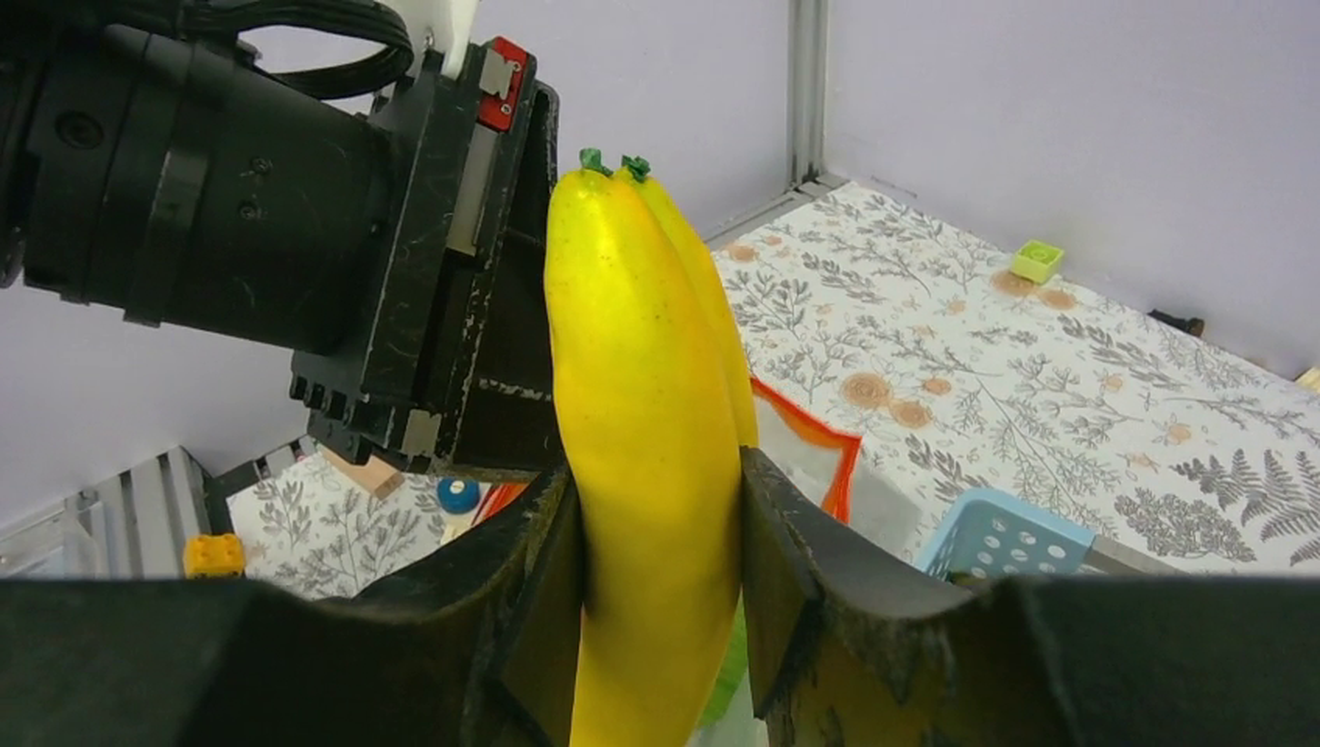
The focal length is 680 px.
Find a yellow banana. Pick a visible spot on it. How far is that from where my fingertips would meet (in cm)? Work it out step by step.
Where the fingertips would meet: pixel (662, 464), depth ~ 14.9 cm
Yellow banana: pixel (648, 431), depth ~ 11.0 cm
Ahead = object depth - fingertip depth = 11.0 - 14.9 = -3.9 cm
Right of the fingertips ~ -0.2 cm
Down from the fingertips ~ -1.0 cm
Distance = sqrt(ahead**2 + right**2 + down**2) = sqrt((-3.9)**2 + (-0.2)**2 + (-1.0)**2) = 4.0 cm
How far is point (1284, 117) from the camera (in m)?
0.450
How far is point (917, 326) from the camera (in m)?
0.590
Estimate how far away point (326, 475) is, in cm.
53.9
